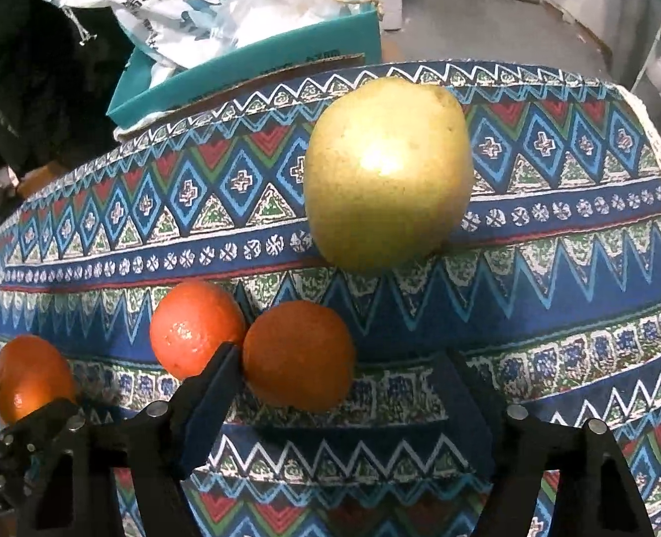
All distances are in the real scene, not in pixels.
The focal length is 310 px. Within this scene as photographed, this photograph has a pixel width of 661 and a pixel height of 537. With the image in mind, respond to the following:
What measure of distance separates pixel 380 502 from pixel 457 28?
1200mm

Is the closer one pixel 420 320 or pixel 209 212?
pixel 420 320

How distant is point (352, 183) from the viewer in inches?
3.81

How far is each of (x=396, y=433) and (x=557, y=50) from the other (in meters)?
1.279

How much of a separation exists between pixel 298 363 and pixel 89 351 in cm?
17.2

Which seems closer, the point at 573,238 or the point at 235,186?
the point at 573,238

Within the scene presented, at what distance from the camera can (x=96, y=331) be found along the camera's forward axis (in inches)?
6.52

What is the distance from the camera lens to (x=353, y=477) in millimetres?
117

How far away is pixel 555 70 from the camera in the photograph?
0.443 feet

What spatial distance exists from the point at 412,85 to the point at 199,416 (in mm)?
128

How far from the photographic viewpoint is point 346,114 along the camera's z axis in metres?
0.096

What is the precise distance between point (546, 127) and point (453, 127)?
102mm

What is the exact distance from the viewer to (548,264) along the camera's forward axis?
4.94 inches

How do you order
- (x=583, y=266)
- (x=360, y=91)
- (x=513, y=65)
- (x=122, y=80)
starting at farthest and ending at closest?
(x=122, y=80) > (x=513, y=65) > (x=583, y=266) > (x=360, y=91)

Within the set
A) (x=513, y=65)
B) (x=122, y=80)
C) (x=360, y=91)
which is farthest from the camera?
(x=122, y=80)

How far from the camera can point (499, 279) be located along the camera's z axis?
0.430 ft

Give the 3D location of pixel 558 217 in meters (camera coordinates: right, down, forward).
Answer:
(0.121, -0.028, 0.129)

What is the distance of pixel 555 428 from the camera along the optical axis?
0.058 meters

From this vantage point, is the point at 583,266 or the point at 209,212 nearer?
the point at 583,266

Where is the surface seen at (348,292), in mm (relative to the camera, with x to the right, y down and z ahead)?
(8, 12, 146)

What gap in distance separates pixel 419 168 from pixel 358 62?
0.286 metres

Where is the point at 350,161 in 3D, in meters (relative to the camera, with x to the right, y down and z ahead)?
(0.006, -0.035, 0.095)

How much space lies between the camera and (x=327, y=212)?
10.6cm
